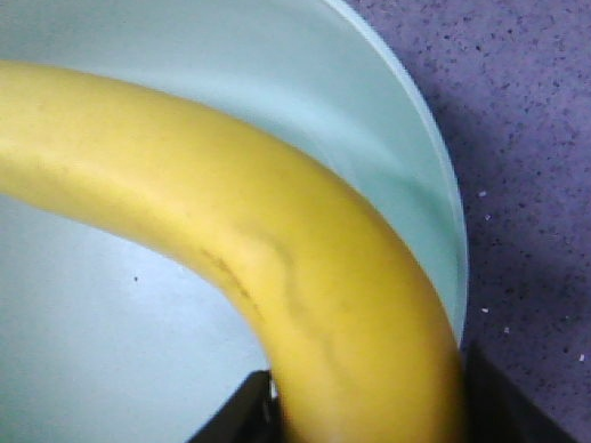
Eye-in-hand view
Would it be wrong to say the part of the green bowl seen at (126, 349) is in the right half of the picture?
yes
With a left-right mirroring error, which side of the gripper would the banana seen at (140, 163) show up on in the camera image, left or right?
right
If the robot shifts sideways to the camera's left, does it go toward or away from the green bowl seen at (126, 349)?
toward
